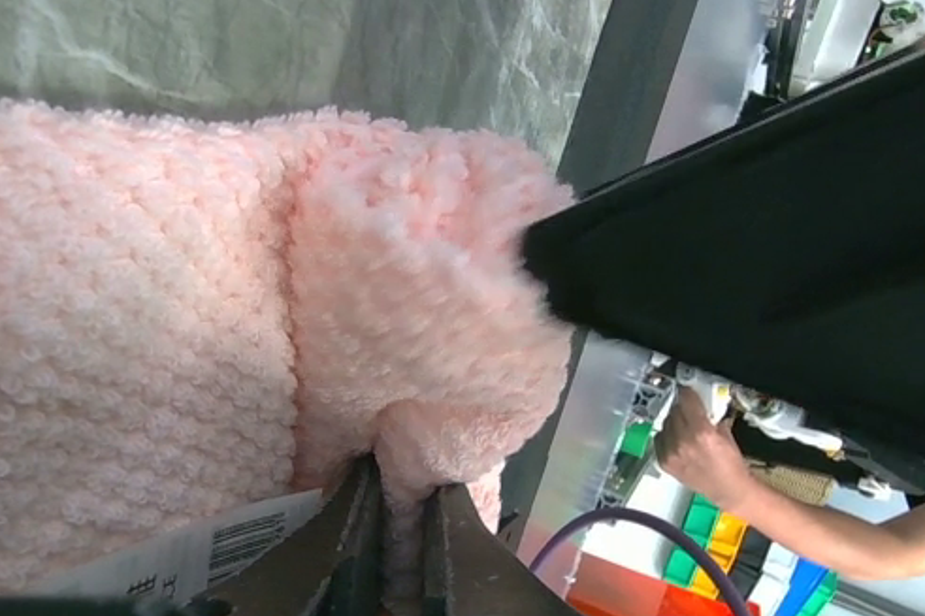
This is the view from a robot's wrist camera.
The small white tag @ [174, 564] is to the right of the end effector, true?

No

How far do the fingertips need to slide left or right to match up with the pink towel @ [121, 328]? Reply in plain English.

I need to move sideways to line up with the pink towel @ [121, 328], and the move is 33 millimeters to the left.

